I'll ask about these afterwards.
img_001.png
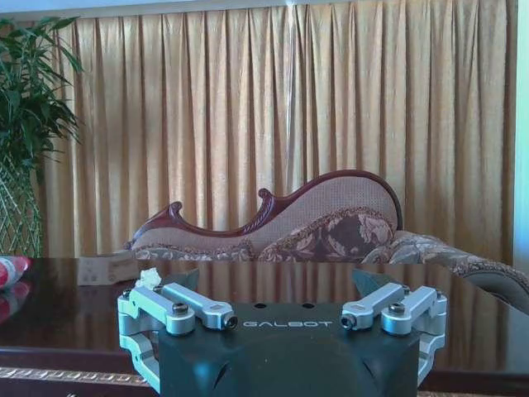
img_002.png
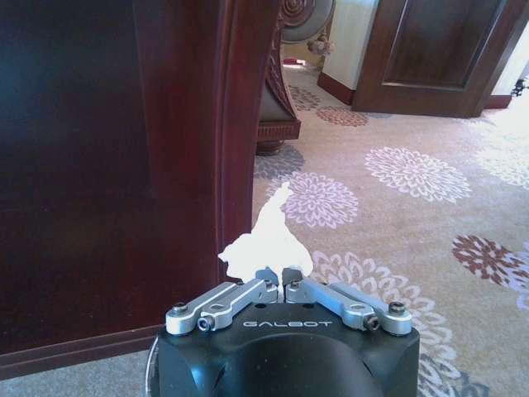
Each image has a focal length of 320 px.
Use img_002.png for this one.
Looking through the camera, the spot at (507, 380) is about 67 centimetres away.
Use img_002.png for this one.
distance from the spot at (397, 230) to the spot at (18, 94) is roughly 100 centimetres
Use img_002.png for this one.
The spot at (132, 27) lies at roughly 40 centimetres from the camera.
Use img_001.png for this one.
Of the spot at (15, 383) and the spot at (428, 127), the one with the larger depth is the spot at (428, 127).
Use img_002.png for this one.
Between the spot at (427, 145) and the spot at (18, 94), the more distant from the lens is the spot at (427, 145).
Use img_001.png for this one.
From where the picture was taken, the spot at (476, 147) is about 234 centimetres away.
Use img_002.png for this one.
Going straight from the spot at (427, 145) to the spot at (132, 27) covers 156 centimetres.
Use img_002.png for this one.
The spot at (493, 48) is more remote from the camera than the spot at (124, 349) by 116 centimetres.
